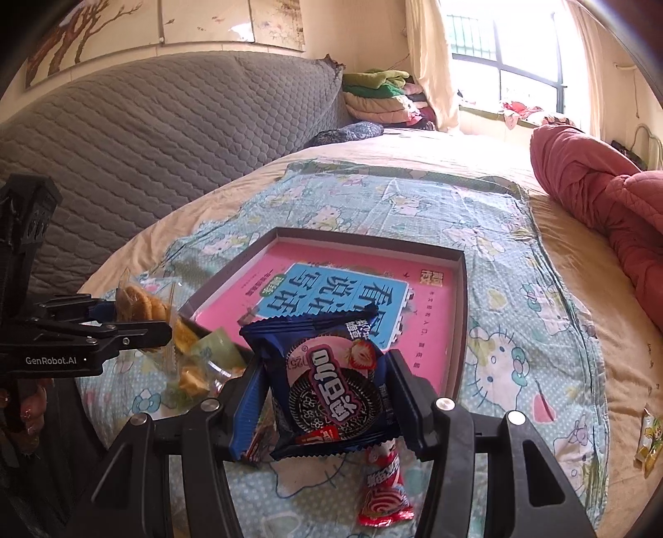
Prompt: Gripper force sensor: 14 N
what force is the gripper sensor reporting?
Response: The gripper force sensor reads 14 N.

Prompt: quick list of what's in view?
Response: A pink and blue box, several snack packets, a patterned cloth, a stack of folded fabric, a red quilt, a window with curtains and black robot grippers.

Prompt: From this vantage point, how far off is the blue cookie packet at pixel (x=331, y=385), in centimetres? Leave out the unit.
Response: 9.8

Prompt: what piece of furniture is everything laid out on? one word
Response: Bed

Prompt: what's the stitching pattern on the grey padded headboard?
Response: Quilted diamond pattern

